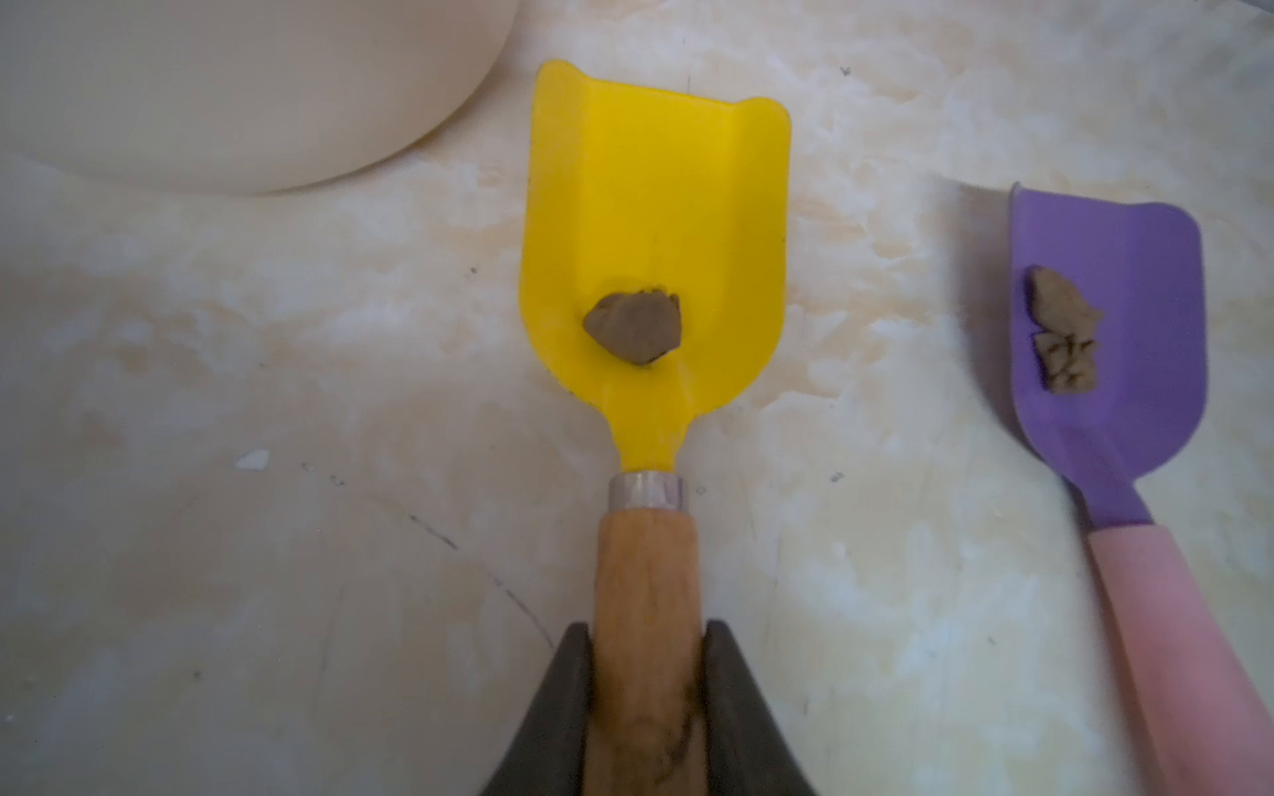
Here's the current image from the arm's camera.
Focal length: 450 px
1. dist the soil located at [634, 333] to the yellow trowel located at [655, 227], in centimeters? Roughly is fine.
3 cm
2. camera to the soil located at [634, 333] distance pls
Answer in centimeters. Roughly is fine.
12 cm
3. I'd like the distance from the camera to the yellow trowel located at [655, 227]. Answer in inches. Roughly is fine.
5 in
